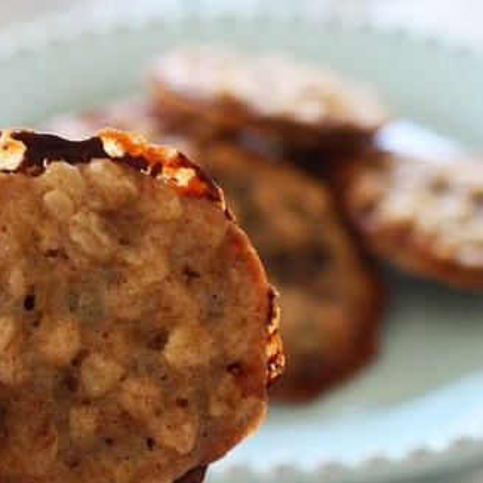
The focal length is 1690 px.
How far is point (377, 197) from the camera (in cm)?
41.1
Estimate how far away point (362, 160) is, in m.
0.424
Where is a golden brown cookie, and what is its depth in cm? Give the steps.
Pixel: (304, 270)
Opposite edges: (230, 142), (348, 377)
Size in pixels = √((348 − 230)² + (377 − 142)²) = 263 px
Actual size ≈ 6.3 cm
Depth = focal length × actual size / size in pixels = 1690 × 6.3 / 263 = 40.5 cm
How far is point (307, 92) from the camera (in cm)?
42.7
